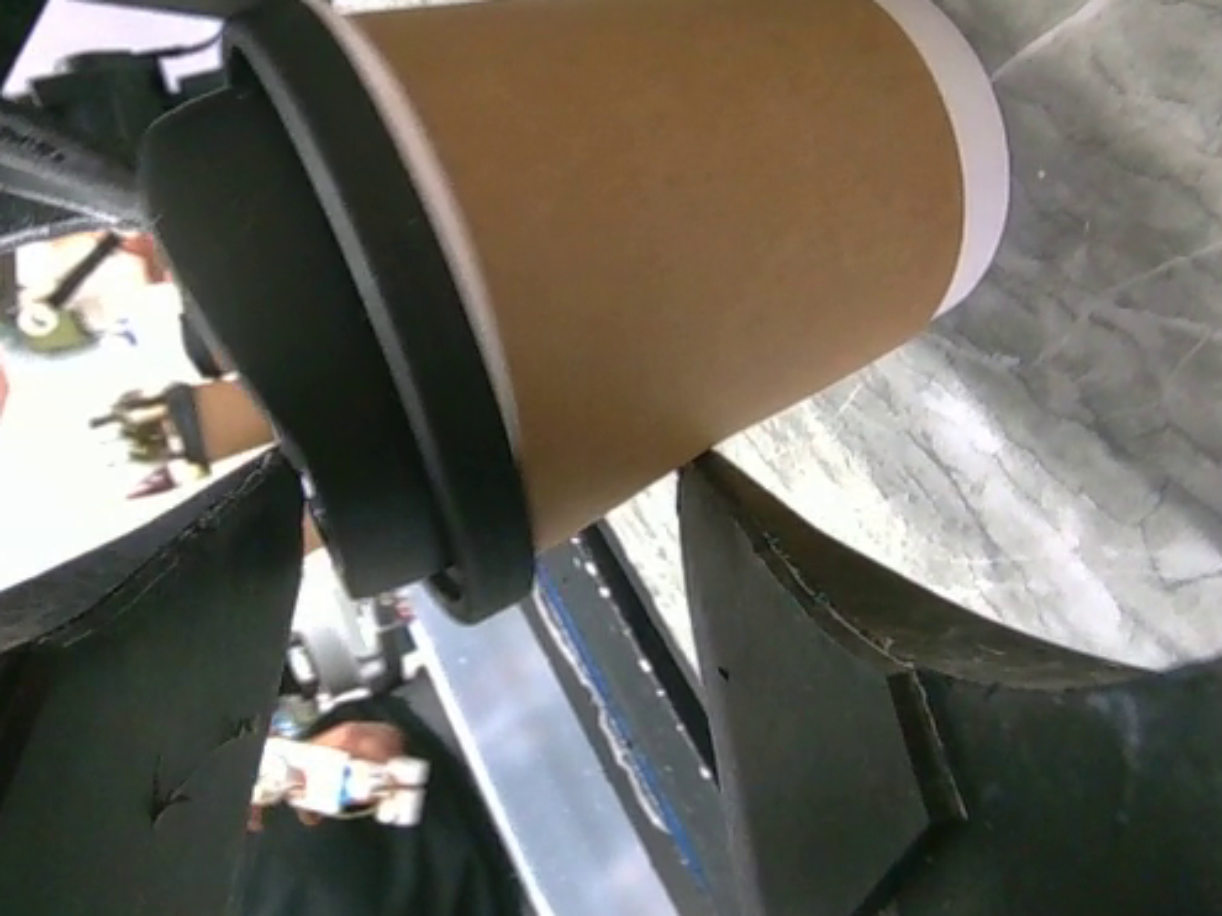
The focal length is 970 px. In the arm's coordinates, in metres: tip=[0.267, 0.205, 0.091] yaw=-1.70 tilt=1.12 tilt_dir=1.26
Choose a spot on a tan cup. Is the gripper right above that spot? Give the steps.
Tan cup: at (709, 191)
Spot straight below the gripper: (900, 318)
Error right in the picture ≈ 0.013 m (measured in the arm's xy plane; from this camera angle, the point appears left of the landing spot)
Error up in the picture ≈ 0.050 m
Picture right, in the arm's axes = (cos(yaw), sin(yaw)) = (cos(-1.70), sin(-1.70)) = (-0.129, -0.992)
Picture up, in the arm's axes = (-sin(yaw), cos(yaw)) = (0.992, -0.129)
Move = error right * picture right + error up * picture up = 0.013 * (-0.129, -0.992) + 0.050 * (0.992, -0.129) = (0.048, -0.019) m
Goal = tip + move = (0.267, 0.205) + (0.048, -0.019) = (0.315, 0.186) m
Length of the move = sqrt(0.048^2 + (-0.019)^2) = 0.052 m
Lined up (within 0.02 m)? 0.052 >= 0.02, so no
